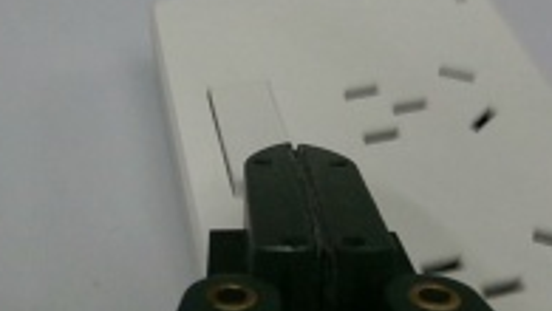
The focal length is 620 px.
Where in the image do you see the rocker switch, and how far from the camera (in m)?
(244,137), 0.128 m

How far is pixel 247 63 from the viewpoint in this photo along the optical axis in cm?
14.1

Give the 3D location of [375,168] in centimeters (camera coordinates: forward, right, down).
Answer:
(12.4, 2.0, 0.3)

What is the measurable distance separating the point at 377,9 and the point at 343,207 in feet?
0.269

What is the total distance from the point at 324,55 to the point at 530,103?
4.6cm

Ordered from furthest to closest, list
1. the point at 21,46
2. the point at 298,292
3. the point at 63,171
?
the point at 21,46 → the point at 63,171 → the point at 298,292

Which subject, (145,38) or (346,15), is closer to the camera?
(346,15)

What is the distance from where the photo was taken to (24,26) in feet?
0.594

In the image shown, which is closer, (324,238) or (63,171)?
(324,238)

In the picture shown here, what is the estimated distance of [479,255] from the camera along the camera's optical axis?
11.4 centimetres

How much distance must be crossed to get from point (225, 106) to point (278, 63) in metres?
0.018

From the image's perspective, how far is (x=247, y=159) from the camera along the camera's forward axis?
11.4 centimetres

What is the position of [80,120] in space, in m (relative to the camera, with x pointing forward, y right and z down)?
(0.160, -0.052, -0.009)

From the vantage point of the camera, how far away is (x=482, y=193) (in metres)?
0.122

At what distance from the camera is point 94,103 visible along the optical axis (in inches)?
6.47

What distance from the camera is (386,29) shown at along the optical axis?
0.490 ft

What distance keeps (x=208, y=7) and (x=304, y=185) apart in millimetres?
76

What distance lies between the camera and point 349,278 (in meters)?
0.077
